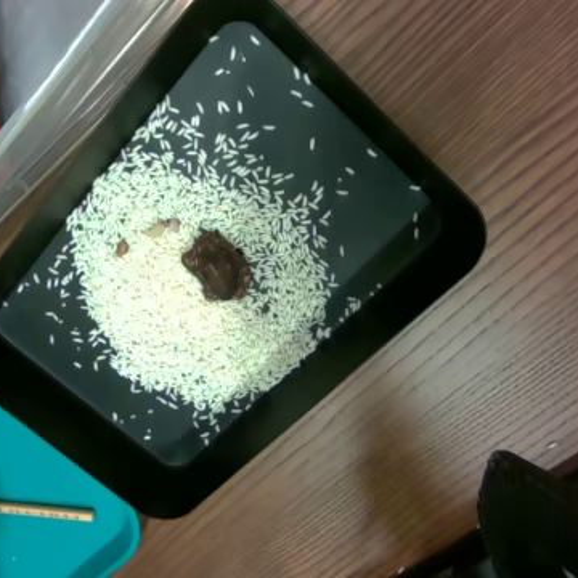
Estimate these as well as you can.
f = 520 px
- Please report the distance between the fingertips and the black tray at column 162, row 471. [centimetres]
= 29.1
